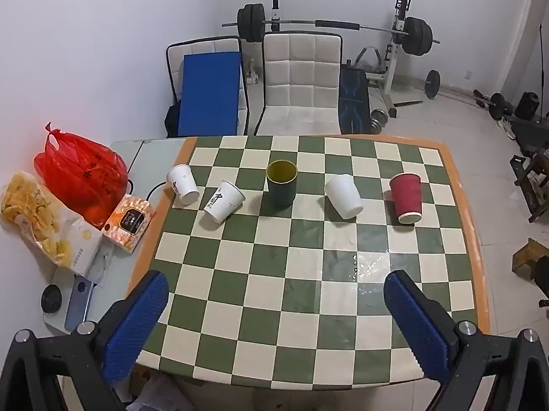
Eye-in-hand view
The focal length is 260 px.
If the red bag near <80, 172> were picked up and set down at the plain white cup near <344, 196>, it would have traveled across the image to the right.
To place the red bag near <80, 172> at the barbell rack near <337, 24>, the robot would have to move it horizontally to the right in the image.
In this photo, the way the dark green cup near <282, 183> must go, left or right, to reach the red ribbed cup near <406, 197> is right.
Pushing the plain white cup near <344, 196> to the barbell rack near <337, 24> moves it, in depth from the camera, farther
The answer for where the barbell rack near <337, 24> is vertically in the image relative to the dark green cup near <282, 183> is up.
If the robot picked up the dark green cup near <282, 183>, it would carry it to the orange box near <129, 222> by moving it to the left in the frame.
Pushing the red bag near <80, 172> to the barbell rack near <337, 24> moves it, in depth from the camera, farther
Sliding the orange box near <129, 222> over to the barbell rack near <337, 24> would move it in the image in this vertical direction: up.
